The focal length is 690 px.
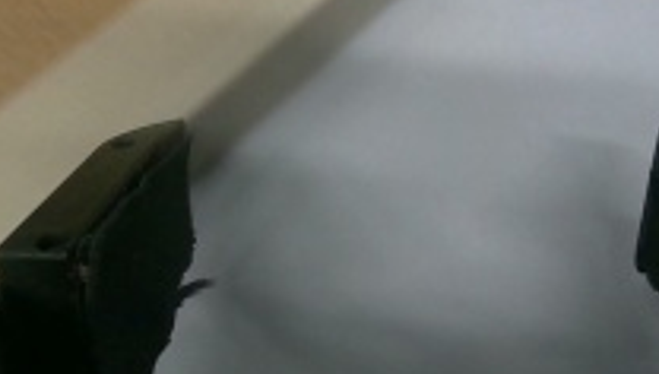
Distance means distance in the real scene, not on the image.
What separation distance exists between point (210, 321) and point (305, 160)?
0.032 metres

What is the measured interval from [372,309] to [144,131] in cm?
4.8

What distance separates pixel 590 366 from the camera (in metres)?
0.108

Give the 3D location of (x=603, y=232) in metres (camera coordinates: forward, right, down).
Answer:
(0.116, 0.046, 0.008)

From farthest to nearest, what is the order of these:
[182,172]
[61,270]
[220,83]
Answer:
1. [220,83]
2. [182,172]
3. [61,270]

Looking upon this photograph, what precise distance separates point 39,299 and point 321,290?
0.055 m

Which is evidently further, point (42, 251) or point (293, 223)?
point (293, 223)

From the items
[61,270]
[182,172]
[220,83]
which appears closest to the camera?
[61,270]

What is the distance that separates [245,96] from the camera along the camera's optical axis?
0.379 ft

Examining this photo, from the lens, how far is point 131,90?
11.0cm

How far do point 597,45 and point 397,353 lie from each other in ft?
0.229

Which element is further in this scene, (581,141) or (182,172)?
(581,141)

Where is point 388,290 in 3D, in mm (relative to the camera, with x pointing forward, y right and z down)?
(113, 10, 17)

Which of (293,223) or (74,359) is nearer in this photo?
(74,359)

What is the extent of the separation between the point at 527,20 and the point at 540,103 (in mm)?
18

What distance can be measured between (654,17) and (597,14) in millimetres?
11

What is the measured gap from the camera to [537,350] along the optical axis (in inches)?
4.30

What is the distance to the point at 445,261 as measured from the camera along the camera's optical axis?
11.5cm

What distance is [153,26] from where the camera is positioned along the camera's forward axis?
0.114 m

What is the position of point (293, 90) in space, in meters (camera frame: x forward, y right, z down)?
(0.126, -0.007, -0.018)

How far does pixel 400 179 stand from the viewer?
120 millimetres

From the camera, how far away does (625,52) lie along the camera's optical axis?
5.06 inches

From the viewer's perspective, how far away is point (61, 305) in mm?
65
